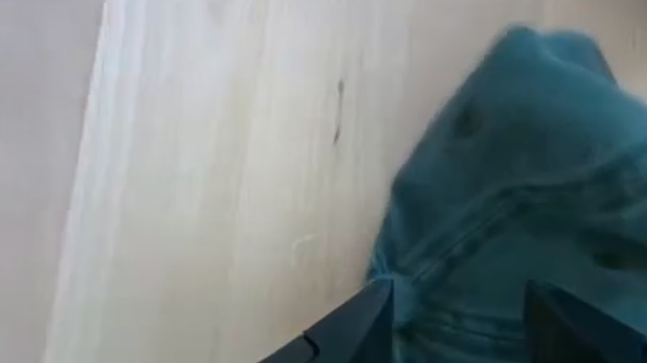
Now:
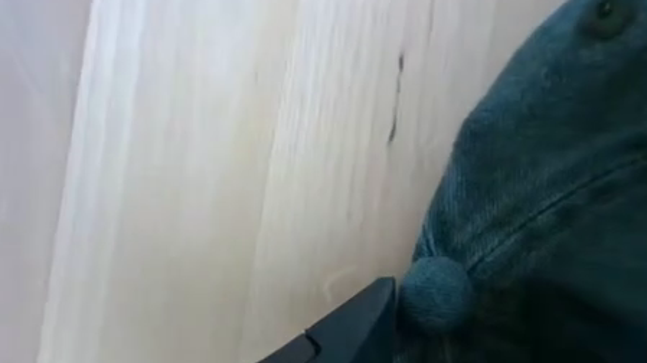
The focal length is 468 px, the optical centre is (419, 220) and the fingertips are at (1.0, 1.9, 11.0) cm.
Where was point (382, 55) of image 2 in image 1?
[326, 82]
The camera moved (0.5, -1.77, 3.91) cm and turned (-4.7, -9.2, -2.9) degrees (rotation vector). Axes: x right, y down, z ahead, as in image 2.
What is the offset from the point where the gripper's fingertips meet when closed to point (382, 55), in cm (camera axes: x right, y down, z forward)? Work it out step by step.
In image 1: (326, 82)
Lens distortion: small
With the camera's turn undone = (326, 82) rotated by (4.7, 9.2, 2.9) degrees = (409, 39)
Disparity in x = 409 - 382 = 27 px
Pixels from centre = 409 - 419 = -10 px
Depth = (focal length × move right - pixels from centre × move ahead) / disparity = (468 × 0.5 - (-10) × 3.91) / 27 = (234 - (-39.1)) / 27 = 273.1 / 27 = 10.1 cm
Right of the camera = (x - centre x) × depth / focal length = (382 - 419) × 10.1 / 468 = -0.8 cm
Down from the camera = (y - centre y) × depth / focal length = (55 - 220) × 10.1 / 468 = -3.6 cm
From the fingertips = (right, down, depth) - fingertips = (-0.8, -3.6, 10.1) - (1.0, 1.9, 11.0) = (-1.8, -5.5, -0.9) cm
Between the fingers? no
